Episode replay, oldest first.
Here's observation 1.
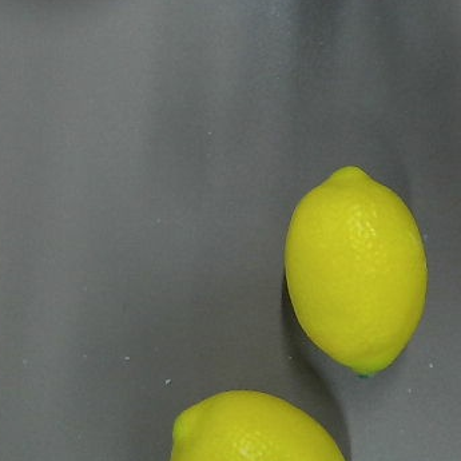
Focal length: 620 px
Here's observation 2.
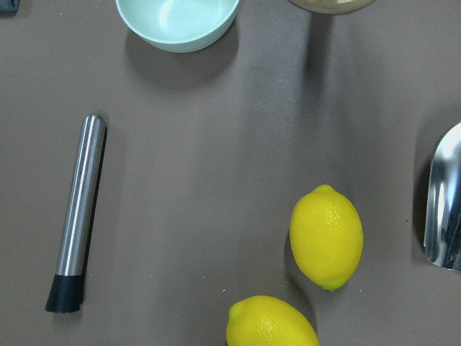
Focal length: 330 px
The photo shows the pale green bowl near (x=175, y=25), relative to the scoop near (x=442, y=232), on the left.
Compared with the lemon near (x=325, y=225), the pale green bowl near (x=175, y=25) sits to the left in the photo.
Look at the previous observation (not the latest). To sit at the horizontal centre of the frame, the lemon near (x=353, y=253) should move left.
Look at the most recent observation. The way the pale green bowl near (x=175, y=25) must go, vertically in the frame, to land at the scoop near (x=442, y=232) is down.
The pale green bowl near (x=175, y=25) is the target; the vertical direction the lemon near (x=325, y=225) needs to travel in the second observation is up.
